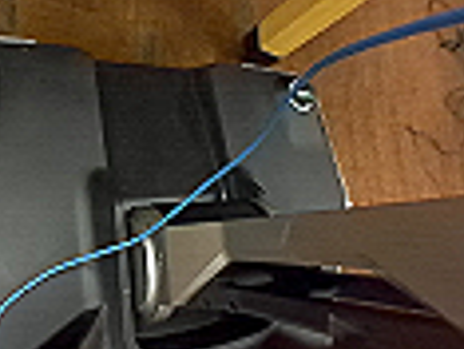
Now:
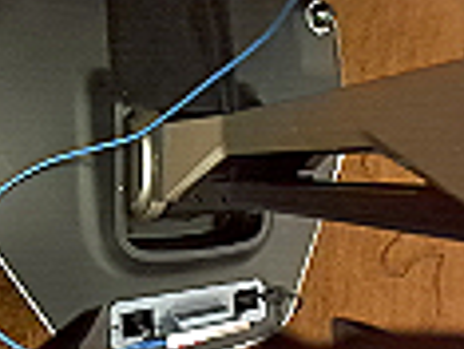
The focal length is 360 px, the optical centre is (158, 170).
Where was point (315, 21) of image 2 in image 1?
[297, 100]
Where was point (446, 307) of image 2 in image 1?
out of view
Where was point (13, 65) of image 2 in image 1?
[14, 175]
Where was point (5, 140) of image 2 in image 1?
[8, 251]
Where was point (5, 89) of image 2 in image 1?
[7, 199]
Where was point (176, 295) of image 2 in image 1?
out of view
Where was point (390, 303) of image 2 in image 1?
out of view
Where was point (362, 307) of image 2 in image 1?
out of view
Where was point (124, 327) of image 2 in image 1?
out of view
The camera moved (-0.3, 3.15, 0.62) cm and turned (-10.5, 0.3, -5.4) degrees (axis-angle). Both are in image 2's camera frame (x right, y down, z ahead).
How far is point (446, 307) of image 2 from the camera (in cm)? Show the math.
Same point in image 1: out of view, so can't triangulate
Depth ≈ 129.2 cm
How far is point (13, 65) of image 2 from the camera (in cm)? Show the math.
Same point in image 1: (14, 175)
Lens distortion: small
With the camera's turn undone = (14, 175) rotated by (10.5, -0.3, 5.4) degrees = (13, 94)
Parallax in y = 94 - 65 = 29 px
Pixels from centre = 94 - 170 = -76 px
Depth = (focal length · move down - pixels from centre · move ahead) / parallax = (360 · 3.15 - (-76) · 0.62) / 29 = (1134 - (-47.12)) / 29 = 1181.12 / 29 = 40.7 cm
